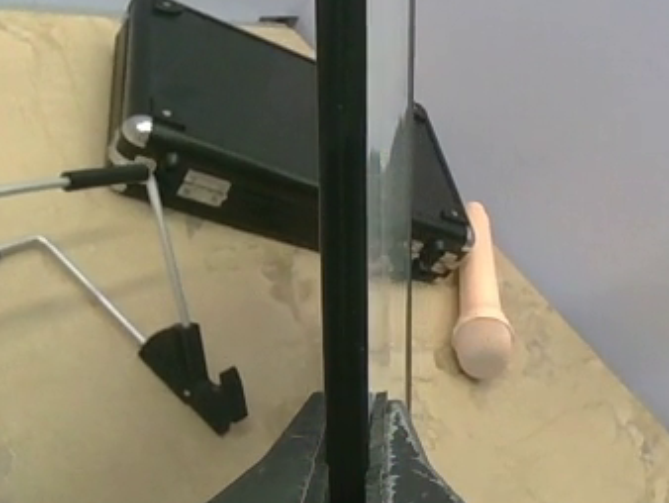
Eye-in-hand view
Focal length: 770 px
> Need the farther of the surface at (206, 494) and the surface at (4, 70) from the camera.
the surface at (4, 70)
> Could you estimate how far the surface at (406, 486) is from the camera in m?
0.096 meters
> What's the depth to the surface at (472, 22) in m?
0.812 meters
> Need depth of the surface at (276, 96) from the camera. Give it in m.
0.648 meters
